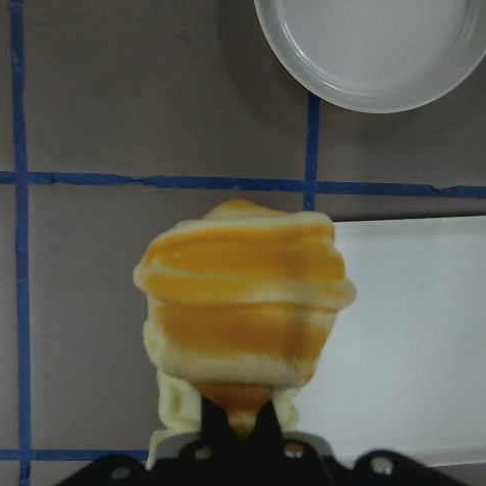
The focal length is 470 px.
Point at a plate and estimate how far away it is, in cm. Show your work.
Position in the image: (372, 56)
Opposite edges: (276, 56), (483, 56)
Apparent size = 483 - 276 = 207 px
True size ≈ 16.6 cm
Depth = focal length * true size / apparent size = 470 * 16.6 / 207 = 37.7 cm
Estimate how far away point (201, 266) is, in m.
0.154
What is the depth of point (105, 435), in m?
0.409
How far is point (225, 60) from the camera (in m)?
0.378
